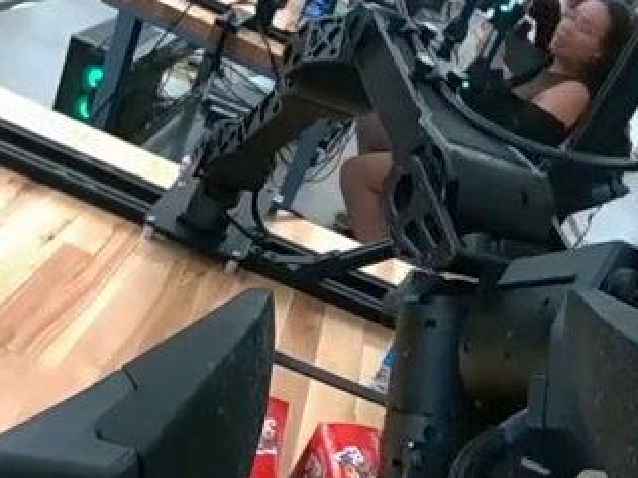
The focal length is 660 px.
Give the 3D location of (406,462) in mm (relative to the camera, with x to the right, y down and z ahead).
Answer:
(36, 91, 270)

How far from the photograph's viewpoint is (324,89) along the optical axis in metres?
0.514

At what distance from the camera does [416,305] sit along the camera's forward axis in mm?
299

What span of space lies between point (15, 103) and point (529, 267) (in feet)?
2.785

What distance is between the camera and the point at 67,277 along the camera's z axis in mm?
689

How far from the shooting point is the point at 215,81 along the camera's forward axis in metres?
2.947

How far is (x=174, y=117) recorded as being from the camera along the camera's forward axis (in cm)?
274.8

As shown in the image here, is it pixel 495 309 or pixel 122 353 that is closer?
pixel 495 309

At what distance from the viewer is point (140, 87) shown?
2175mm

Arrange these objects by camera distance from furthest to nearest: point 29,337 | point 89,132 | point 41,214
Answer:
point 89,132 → point 41,214 → point 29,337

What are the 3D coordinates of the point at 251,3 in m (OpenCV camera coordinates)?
(-0.201, -0.712, 1.958)

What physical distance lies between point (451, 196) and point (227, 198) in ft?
1.795

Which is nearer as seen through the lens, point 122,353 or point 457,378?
point 457,378

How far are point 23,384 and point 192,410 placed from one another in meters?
0.551

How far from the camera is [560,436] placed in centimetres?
23.1

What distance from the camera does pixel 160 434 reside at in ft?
0.207

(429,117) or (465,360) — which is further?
(429,117)

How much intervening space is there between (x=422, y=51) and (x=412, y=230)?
0.175 m

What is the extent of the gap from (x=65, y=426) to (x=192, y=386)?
0.51 inches

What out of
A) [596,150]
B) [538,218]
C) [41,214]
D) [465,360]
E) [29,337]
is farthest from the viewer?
[41,214]

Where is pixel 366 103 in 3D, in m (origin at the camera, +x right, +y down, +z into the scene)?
(0.038, -0.108, 0.514)

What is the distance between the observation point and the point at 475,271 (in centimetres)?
27.3

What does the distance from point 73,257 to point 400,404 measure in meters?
0.523
